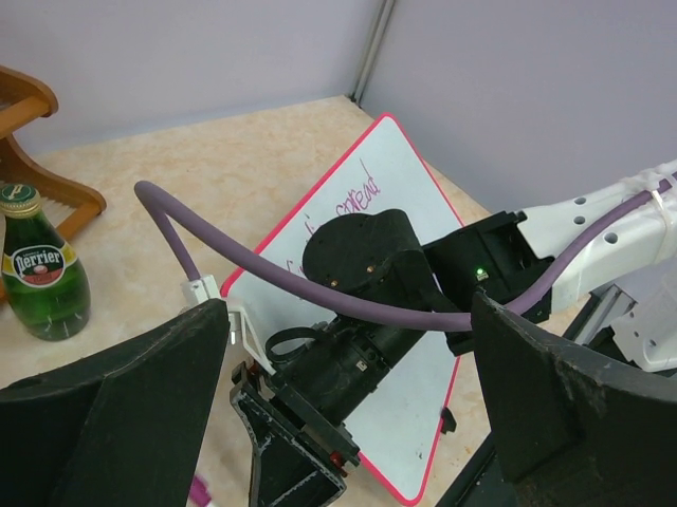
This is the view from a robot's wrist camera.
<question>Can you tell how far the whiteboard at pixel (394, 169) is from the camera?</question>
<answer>555 mm</answer>
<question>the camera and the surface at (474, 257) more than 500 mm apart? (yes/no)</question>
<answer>no</answer>
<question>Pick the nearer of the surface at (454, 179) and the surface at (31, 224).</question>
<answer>the surface at (31, 224)</answer>
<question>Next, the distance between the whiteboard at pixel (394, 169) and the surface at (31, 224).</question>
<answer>402 mm</answer>
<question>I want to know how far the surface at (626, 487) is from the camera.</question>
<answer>66 mm</answer>
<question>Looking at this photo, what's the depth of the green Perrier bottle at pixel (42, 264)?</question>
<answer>363 mm</answer>
